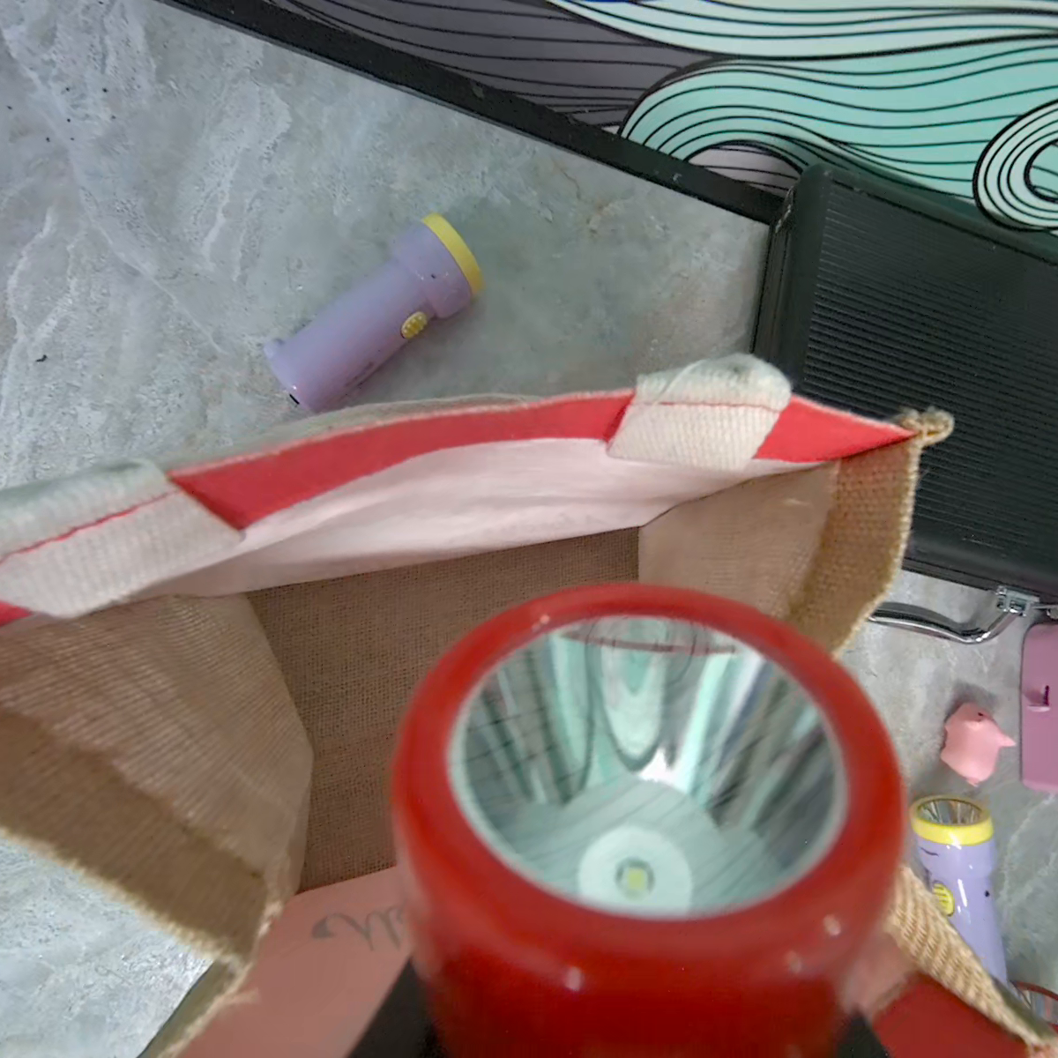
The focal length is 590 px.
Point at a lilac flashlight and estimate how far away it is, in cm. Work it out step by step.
Position in the image: (426, 284)
Edges: (284, 387), (465, 244)
Span in pixels = sqrt((465 - 284)**2 + (387 - 244)**2) = 231 px
Real span ~ 12.1 cm
Distance = focal length * real span / span in pixels = 590 * 12.1 / 231 = 30.9 cm
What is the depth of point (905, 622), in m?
0.405
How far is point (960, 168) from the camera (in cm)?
39.4
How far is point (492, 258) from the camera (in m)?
0.375
